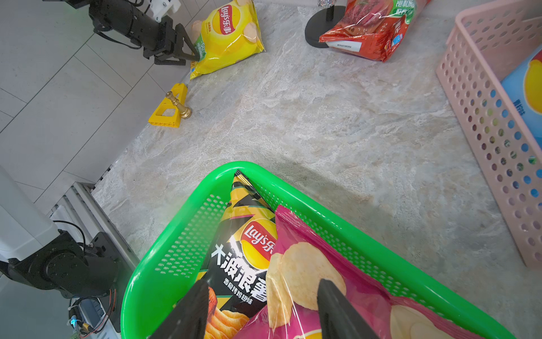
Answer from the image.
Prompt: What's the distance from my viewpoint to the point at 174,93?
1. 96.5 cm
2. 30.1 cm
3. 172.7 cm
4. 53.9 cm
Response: 4

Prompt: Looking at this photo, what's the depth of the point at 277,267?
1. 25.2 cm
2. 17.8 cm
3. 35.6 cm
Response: 2

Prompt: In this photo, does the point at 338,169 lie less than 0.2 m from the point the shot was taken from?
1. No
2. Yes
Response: 1

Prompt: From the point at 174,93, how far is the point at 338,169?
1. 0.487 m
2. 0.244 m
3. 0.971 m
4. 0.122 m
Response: 1

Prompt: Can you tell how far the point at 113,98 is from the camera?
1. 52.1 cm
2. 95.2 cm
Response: 1

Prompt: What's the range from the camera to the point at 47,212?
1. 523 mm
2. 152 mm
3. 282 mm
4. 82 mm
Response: 1

